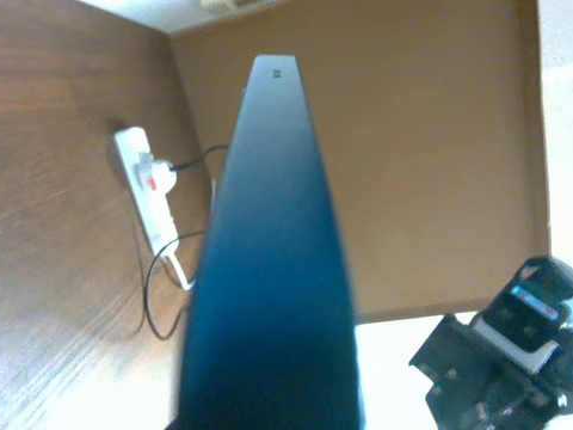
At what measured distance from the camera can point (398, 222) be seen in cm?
98.4

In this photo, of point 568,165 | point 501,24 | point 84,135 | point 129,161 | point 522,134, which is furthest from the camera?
point 568,165

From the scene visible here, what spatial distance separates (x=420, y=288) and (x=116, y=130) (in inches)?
32.57

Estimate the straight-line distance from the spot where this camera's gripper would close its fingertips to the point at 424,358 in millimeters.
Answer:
292

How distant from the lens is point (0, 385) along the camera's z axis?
0.31 metres

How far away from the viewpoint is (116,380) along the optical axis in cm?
46.5

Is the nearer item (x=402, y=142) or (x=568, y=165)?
(x=402, y=142)

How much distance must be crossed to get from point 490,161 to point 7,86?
0.93 m

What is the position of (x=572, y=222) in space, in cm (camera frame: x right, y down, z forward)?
(180.8, 4.9, 247.7)

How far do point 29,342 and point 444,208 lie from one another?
34.86 inches

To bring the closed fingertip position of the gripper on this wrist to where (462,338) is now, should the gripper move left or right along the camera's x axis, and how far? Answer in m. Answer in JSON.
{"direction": "right", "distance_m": 0.146}

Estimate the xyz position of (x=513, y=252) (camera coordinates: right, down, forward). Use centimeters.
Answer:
(57.0, 9.4, 98.1)

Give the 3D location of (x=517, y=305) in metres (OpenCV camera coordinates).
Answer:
(0.176, 0.069, 0.297)

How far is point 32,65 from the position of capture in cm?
42.7

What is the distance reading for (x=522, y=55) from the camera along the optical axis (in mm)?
850

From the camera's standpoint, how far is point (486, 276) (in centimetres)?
100.9

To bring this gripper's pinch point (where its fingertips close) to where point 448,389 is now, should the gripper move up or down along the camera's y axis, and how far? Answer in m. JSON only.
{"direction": "down", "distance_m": 0.105}

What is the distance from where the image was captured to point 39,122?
0.42 metres

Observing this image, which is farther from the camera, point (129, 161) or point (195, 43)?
point (195, 43)

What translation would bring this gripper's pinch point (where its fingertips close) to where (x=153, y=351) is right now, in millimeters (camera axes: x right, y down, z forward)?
(-192, 166, 466)

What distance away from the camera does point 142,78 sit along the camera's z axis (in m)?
0.71

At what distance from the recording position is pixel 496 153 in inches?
35.90

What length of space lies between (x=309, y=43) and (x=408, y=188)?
41.4 centimetres

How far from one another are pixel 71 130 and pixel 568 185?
278.4 centimetres

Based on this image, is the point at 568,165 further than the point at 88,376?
Yes

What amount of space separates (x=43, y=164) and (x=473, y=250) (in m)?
0.95

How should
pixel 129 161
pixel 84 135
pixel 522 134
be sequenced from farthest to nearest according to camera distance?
pixel 522 134
pixel 129 161
pixel 84 135
